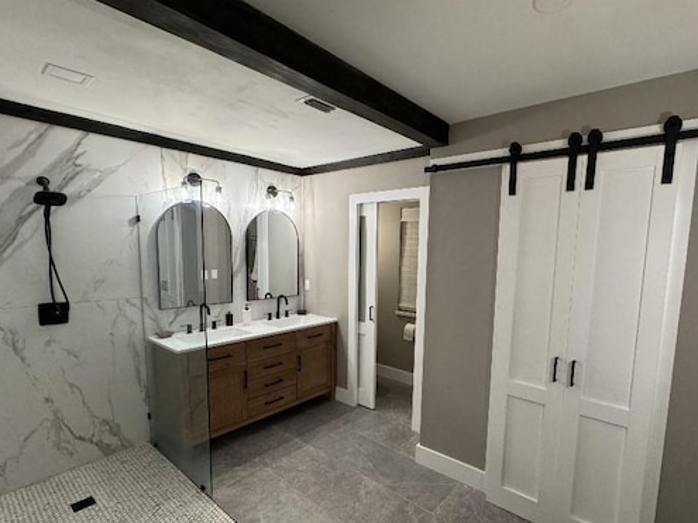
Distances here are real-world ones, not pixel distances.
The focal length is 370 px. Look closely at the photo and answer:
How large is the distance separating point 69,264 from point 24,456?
1298 mm

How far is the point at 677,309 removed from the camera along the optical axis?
1.62 meters

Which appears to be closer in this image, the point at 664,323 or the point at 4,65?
the point at 664,323

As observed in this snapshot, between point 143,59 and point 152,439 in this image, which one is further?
point 152,439

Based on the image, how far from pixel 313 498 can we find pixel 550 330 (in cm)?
186

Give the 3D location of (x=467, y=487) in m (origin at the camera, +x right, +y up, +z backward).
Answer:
(0.84, -1.60, -2.38)

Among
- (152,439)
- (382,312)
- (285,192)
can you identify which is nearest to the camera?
(152,439)

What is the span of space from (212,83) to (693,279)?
2.64 meters

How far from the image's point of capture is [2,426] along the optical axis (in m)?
2.50

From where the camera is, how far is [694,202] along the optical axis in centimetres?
160

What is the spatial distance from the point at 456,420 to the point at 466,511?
1.82 feet

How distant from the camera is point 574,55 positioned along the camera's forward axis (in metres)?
1.62

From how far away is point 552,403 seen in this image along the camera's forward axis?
1.98 m

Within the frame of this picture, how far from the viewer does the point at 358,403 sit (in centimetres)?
373

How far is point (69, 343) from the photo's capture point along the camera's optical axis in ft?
9.08

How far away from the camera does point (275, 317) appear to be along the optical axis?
3921 mm

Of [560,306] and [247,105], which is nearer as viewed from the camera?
[560,306]

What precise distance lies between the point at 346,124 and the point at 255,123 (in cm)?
62

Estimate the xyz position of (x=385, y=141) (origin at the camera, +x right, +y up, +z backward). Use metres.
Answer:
(0.32, 0.95, -3.01)

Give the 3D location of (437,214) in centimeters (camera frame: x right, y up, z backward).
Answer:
(64, 32, -256)

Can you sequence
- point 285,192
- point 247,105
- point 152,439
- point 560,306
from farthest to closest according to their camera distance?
point 285,192 → point 152,439 → point 247,105 → point 560,306

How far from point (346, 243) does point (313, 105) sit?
5.34 feet

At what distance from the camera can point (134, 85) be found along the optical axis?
86.8 inches
